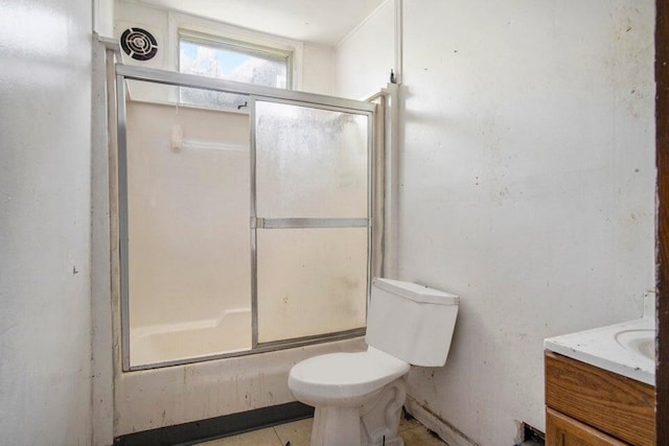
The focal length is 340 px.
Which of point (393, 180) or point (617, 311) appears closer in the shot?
point (617, 311)

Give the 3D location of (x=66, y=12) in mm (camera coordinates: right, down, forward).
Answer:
(-885, -697, 1135)

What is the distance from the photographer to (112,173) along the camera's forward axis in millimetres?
1623

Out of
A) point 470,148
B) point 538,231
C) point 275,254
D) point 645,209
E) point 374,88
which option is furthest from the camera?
point 374,88

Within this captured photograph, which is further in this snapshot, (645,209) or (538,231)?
(538,231)

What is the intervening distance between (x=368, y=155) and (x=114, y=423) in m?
1.97

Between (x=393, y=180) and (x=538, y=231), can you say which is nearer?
(x=538, y=231)

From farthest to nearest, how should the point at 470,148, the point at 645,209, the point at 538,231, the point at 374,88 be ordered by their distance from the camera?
1. the point at 374,88
2. the point at 470,148
3. the point at 538,231
4. the point at 645,209

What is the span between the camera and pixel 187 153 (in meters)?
2.63

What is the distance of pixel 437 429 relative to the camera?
181 centimetres

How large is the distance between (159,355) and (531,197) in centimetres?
236

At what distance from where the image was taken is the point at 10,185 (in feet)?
2.47

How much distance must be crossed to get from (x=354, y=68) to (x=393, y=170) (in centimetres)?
104

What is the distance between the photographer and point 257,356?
6.25ft

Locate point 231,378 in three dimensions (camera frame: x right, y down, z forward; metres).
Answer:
(-0.55, 0.84, 1.85)

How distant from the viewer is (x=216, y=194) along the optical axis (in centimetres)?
275

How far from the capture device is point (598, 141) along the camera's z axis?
44.4 inches

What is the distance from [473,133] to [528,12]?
496 millimetres

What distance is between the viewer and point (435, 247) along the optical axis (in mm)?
1850

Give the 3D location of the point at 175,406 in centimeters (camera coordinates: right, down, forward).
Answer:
(-80, 93, 173)

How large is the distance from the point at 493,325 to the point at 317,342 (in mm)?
1010

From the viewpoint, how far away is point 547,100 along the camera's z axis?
1.28m

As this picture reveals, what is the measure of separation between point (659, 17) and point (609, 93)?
95 cm
